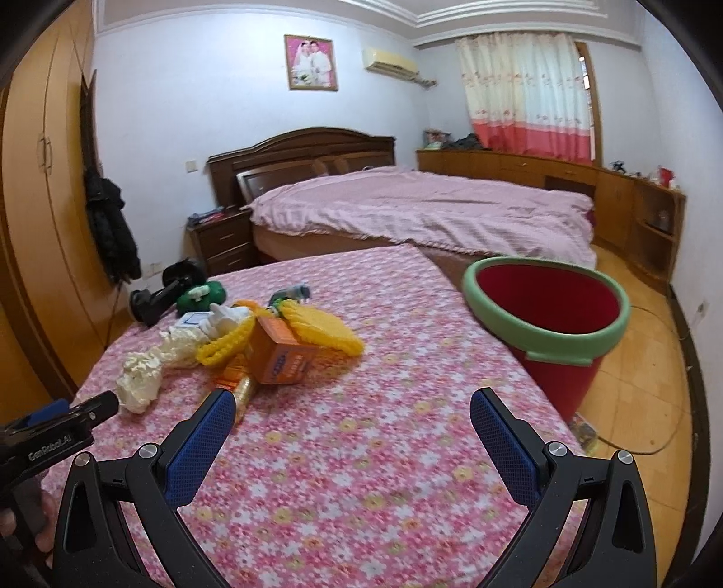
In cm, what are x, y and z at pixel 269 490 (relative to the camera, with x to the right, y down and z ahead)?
(-6.0, 12.5, 15.8)

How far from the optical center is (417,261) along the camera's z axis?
18.70 inches

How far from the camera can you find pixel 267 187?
2.009 meters

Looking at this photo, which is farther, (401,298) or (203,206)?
(203,206)

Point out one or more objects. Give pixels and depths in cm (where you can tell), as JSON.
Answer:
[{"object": "carton", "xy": [283, 357], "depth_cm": 22.4}, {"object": "wardrobe", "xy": [40, 190]}, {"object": "pink cover", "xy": [420, 212], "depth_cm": 102.2}]

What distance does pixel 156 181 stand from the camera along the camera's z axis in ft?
4.892

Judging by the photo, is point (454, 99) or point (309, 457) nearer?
point (309, 457)

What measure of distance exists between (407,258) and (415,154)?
135.23 inches

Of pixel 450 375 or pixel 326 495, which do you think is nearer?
pixel 326 495

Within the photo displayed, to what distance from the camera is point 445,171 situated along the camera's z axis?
3.034 metres

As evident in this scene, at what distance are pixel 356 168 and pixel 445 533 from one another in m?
2.869

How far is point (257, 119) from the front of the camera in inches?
72.29

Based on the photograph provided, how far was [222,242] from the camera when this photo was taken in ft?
5.632

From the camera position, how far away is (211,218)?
1719mm

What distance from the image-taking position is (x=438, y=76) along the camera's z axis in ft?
8.828

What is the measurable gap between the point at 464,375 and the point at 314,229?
1202 mm

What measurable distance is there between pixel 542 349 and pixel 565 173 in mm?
2971

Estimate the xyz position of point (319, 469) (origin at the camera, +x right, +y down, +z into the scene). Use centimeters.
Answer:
(-2.6, 11.3, 17.4)
